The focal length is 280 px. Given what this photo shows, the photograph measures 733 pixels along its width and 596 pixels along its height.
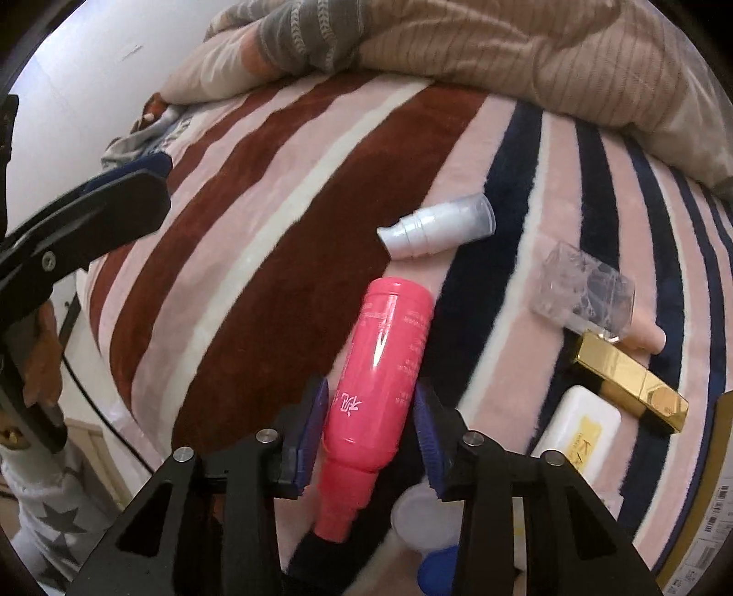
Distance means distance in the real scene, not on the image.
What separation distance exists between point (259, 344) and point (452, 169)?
16.9 centimetres

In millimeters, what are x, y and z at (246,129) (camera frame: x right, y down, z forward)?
(-145, -221, 266)

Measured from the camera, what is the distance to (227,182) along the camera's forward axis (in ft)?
0.738

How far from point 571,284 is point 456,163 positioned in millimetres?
122

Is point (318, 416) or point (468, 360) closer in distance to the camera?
point (318, 416)

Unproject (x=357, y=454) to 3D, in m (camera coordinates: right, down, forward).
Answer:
(-0.003, 0.053, 0.097)

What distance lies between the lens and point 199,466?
0.205 ft

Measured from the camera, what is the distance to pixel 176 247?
20.5 cm

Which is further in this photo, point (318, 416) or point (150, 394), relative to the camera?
point (150, 394)

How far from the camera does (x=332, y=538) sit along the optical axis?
9.1 cm

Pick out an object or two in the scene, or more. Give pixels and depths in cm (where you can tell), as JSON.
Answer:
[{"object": "clear square-capped bottle", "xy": [584, 293]}, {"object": "small white pump bottle", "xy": [434, 227], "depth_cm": 13.5}, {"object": "pink bottle", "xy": [380, 380], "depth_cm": 10.6}, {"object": "white case", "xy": [575, 431], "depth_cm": 8.8}, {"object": "gold tube", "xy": [629, 383]}]

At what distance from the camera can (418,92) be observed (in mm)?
236

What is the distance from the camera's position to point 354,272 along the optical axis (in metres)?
0.153

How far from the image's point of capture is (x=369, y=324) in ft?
0.379

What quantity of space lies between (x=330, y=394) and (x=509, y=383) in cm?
8.4

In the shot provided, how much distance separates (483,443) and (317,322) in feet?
0.330

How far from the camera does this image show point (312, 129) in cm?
23.0

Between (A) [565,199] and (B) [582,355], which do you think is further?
(A) [565,199]
